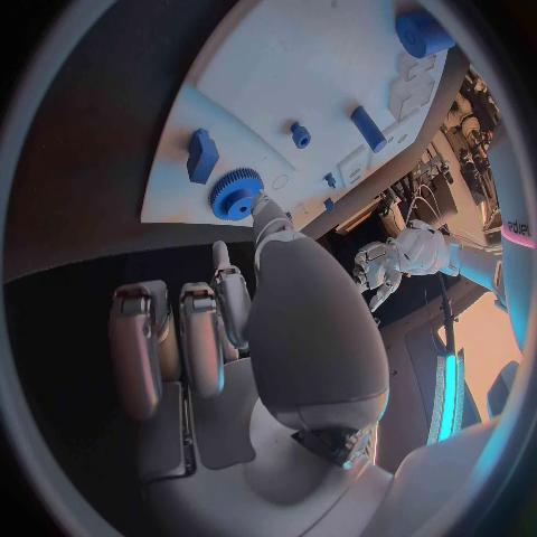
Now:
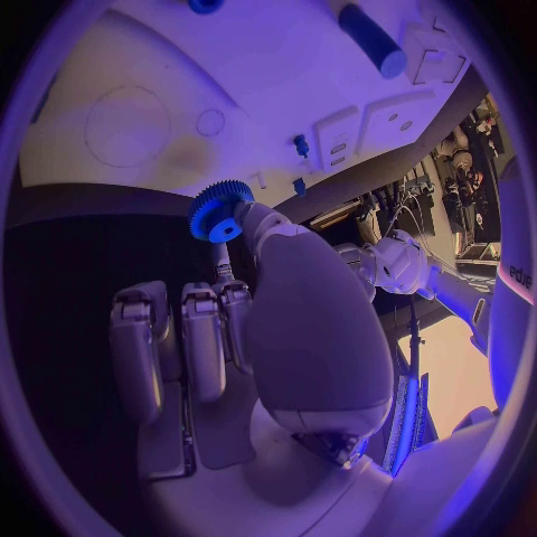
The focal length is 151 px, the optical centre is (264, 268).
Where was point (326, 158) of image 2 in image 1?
[346, 181]
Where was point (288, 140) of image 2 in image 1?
[321, 178]
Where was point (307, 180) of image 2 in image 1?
[334, 198]
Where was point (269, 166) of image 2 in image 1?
[309, 196]
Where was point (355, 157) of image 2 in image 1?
[368, 171]
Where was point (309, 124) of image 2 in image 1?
[335, 165]
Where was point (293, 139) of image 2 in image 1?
[324, 177]
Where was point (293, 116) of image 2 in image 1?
[325, 166]
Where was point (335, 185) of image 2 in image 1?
[355, 194]
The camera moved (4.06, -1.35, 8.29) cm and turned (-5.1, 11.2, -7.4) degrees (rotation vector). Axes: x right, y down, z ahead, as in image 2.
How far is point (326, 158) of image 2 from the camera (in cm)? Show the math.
In image 1: (346, 181)
Lens distortion: too large to triangulate
Estimated depth ≈ 18.9 cm
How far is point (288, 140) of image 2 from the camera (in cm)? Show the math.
In image 1: (321, 178)
Lens distortion: too large to triangulate
Estimated depth ≈ 14.7 cm
